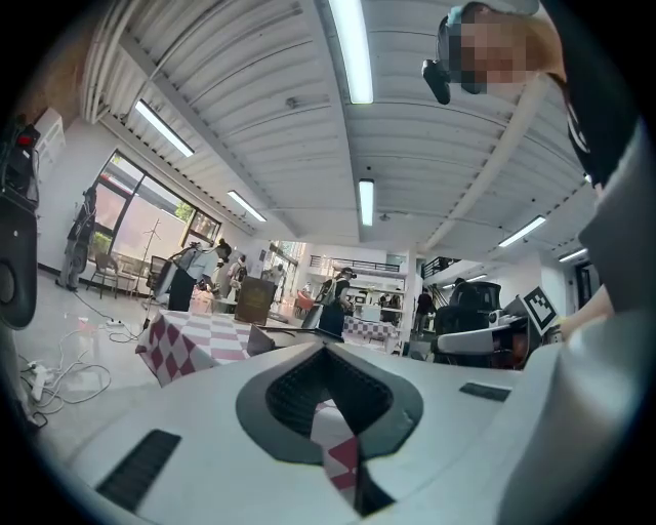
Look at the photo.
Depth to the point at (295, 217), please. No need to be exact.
4.11 m

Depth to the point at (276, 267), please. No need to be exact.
4.65 m

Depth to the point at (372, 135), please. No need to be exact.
1.62 m

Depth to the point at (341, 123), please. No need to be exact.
1.33 m

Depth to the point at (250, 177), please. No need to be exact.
2.72 m

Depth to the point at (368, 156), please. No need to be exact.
1.95 m

